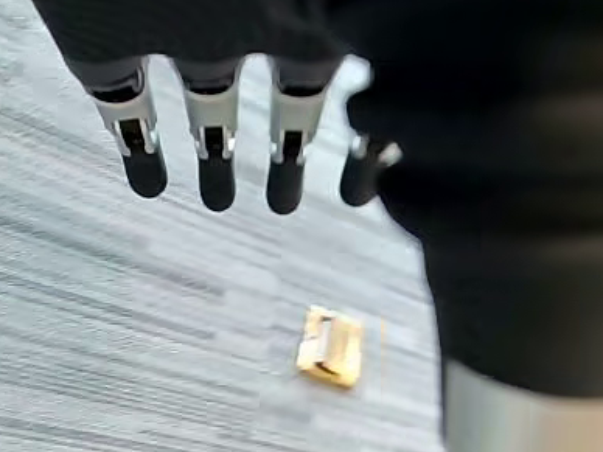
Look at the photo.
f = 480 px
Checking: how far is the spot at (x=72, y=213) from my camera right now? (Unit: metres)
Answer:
Approximately 0.650 m.
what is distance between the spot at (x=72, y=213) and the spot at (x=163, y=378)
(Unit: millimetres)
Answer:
approx 254 mm
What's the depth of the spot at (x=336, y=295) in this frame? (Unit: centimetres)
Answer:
83.0 cm from the camera.
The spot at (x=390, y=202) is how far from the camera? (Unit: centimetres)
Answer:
The camera is 6.9 cm from the spot at (x=390, y=202).
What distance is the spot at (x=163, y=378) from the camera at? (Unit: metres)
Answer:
About 0.651 m from the camera.
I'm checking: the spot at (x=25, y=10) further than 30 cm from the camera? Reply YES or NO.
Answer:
YES
